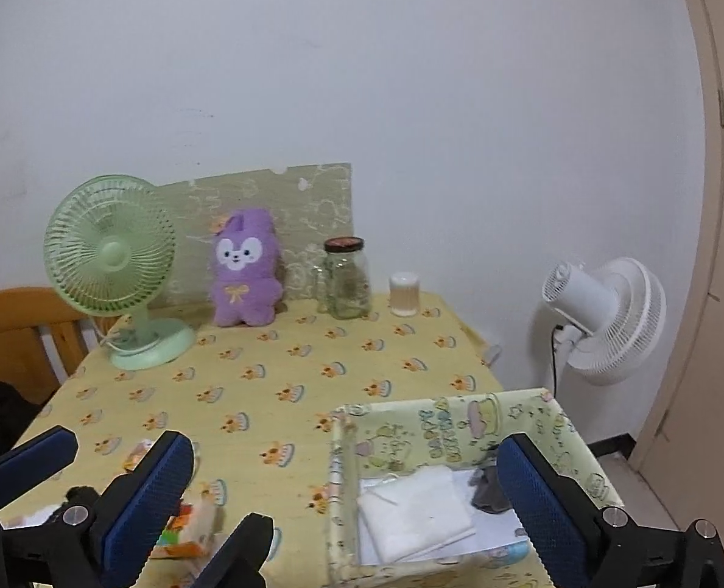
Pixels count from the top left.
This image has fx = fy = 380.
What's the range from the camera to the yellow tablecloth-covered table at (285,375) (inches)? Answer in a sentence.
The yellow tablecloth-covered table at (285,375) has a depth from the camera of 20.8 inches.
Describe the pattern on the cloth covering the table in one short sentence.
The yellow tablecloth has a repeated print of small cartoon figures in orange and blue.
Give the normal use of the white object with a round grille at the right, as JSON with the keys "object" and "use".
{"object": "fan", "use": "blowing air to cool people or a room"}
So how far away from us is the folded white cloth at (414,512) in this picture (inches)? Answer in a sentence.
From the viewpoint of this photo, the folded white cloth at (414,512) is 10.4 inches away.
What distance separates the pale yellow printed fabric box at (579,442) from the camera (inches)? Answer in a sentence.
The distance from the camera to the pale yellow printed fabric box at (579,442) is 9.4 inches.
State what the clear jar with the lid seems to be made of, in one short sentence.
The jar seems to be made of glass.
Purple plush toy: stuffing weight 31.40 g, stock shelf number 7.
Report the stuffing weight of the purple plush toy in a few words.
31.40 g
